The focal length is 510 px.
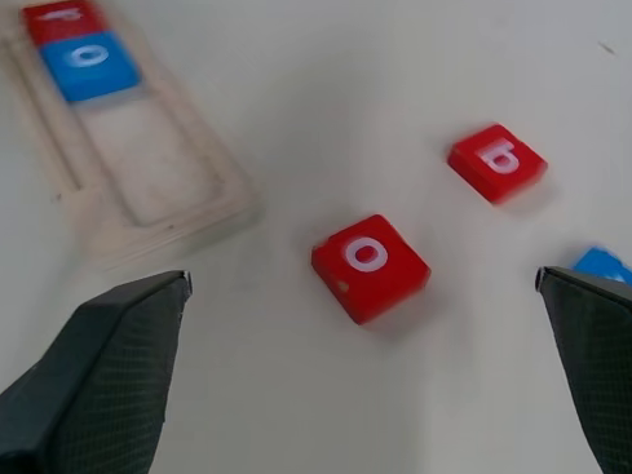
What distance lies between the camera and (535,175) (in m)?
0.212

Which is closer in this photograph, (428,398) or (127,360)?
(127,360)

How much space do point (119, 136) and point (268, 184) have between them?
6.6 cm

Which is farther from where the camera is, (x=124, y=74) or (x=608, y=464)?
(x=124, y=74)

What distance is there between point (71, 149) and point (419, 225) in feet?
0.468

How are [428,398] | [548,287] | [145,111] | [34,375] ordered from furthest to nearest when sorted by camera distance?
[145,111] > [428,398] > [548,287] > [34,375]

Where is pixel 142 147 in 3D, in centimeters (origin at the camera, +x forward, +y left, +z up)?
(21.3, 7.1, 3.7)

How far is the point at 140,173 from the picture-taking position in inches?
8.06

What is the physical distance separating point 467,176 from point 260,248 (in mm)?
93

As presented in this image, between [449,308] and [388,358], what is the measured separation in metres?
0.030

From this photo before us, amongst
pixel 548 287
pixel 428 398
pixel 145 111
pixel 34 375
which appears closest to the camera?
pixel 34 375

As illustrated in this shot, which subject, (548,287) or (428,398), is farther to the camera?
(428,398)

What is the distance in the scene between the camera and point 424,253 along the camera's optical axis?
193 mm

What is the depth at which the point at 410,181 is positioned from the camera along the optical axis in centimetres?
21.3

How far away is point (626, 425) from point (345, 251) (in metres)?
0.117

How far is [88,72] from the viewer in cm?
22.7

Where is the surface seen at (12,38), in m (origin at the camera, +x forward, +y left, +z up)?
(0.249, 0.144, 0.095)

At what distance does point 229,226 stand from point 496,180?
0.360 feet

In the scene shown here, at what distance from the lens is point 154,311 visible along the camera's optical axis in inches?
3.39

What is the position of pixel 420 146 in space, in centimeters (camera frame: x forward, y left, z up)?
(22.6, -4.7, 4.0)

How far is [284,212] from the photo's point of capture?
199 millimetres

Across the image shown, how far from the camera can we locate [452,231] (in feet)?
0.654

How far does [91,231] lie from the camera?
0.187 m
